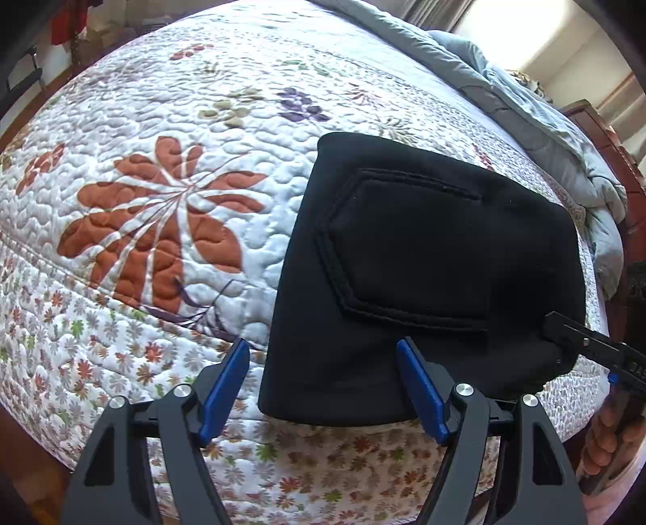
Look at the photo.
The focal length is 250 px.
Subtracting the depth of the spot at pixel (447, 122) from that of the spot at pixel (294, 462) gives -11 inches.
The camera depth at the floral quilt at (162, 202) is 6 inches.
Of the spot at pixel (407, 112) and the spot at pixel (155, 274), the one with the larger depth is the spot at pixel (407, 112).
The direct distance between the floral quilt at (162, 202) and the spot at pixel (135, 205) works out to 1 inch.
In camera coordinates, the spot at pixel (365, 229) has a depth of 5 inches.
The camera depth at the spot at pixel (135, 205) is 6 inches.
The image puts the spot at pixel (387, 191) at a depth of 5 inches.
